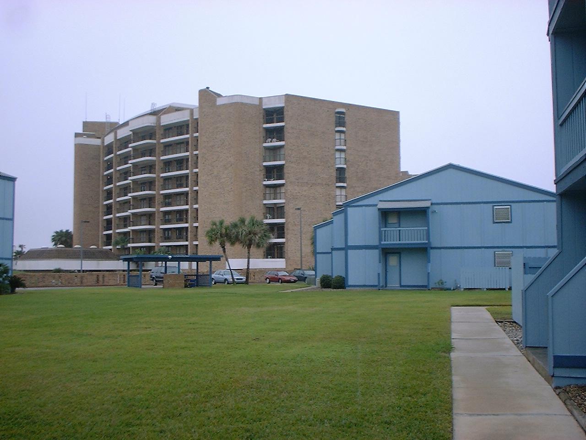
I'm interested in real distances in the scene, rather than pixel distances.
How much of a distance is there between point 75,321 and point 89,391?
10.2 m

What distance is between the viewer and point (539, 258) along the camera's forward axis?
14.3 metres

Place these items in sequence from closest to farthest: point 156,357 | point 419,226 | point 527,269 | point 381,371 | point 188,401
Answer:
point 188,401
point 381,371
point 156,357
point 527,269
point 419,226

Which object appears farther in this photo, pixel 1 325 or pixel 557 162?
pixel 1 325

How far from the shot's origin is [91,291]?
45.7 m

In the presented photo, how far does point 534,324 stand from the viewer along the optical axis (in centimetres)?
1132

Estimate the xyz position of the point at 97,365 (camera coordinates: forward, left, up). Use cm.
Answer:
(1062, 328, -244)

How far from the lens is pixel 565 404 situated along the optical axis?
7.68m

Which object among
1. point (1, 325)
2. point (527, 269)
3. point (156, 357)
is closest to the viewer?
point (156, 357)

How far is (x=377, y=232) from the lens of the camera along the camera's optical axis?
42.8 metres

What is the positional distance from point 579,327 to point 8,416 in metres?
7.31

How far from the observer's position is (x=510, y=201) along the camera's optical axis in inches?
1565

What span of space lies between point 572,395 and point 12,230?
145 feet

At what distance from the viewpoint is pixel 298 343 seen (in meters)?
12.7

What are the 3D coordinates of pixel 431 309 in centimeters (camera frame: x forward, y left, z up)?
(2153, -470, -303)

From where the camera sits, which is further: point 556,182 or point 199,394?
point 556,182

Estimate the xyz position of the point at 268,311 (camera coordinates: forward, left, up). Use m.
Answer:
(21.88, 0.83, -3.16)

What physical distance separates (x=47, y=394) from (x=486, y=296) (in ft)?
82.7

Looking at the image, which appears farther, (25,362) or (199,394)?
(25,362)

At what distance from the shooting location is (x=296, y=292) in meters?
39.1

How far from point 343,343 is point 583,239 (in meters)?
4.85

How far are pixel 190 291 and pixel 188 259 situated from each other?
34.9ft

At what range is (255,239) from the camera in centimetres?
6238
